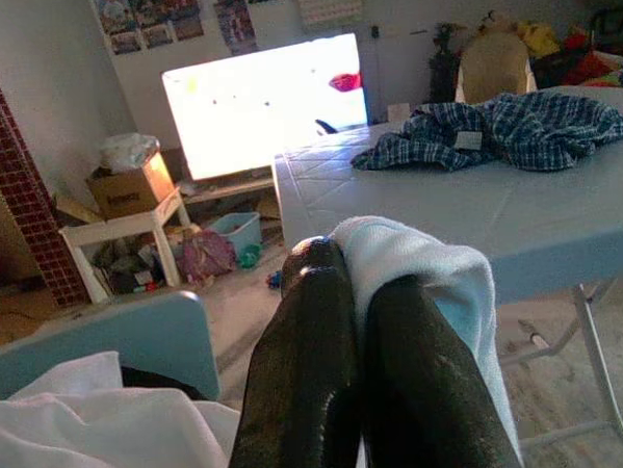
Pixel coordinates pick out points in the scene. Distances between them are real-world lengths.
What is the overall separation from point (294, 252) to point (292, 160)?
70.6 cm

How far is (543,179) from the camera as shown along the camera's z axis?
0.462 meters

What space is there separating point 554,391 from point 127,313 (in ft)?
3.452

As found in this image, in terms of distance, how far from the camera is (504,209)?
40.2 centimetres

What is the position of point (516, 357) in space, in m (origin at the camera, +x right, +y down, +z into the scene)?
(0.582, 0.350, 1.176)

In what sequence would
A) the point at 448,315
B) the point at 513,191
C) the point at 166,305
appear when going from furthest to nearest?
1. the point at 166,305
2. the point at 513,191
3. the point at 448,315

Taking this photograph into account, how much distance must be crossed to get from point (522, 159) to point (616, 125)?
148mm

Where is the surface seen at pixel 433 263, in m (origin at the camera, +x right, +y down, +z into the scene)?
(0.023, 0.005, 0.077)

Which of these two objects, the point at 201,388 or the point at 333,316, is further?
the point at 201,388

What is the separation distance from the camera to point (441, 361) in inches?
2.35

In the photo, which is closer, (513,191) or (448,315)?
(448,315)

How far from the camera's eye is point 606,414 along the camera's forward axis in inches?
31.41

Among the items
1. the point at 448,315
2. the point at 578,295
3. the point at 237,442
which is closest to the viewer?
the point at 237,442

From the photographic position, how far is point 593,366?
2.649 feet

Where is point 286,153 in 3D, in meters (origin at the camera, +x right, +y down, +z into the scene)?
(-0.049, -0.161, 0.847)

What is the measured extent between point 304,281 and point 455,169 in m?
0.526

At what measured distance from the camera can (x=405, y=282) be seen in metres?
0.073

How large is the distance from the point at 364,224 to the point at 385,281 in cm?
2.1

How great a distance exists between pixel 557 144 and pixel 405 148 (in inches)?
7.94

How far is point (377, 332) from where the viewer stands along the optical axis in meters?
0.066

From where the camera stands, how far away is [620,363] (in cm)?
110.4

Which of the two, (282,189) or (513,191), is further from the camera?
(282,189)

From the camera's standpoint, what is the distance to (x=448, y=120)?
61.9cm
